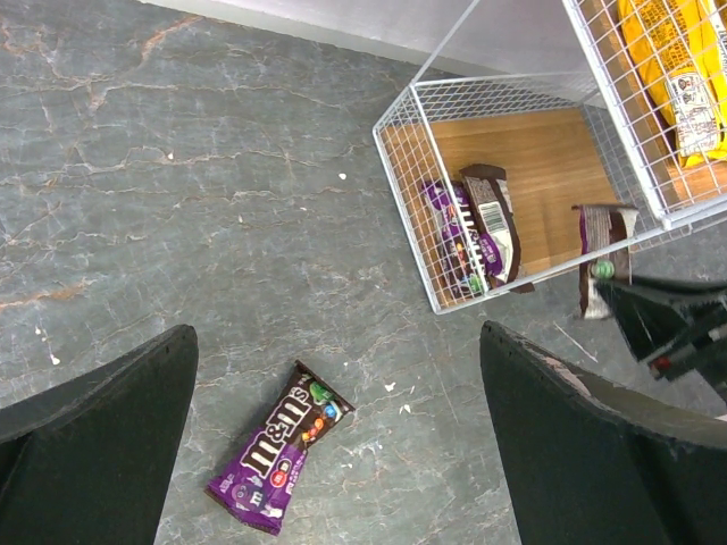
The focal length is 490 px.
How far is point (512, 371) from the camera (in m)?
0.120
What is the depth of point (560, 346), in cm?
52.2
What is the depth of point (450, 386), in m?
0.462
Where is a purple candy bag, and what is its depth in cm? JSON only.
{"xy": [252, 485], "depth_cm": 35.4}
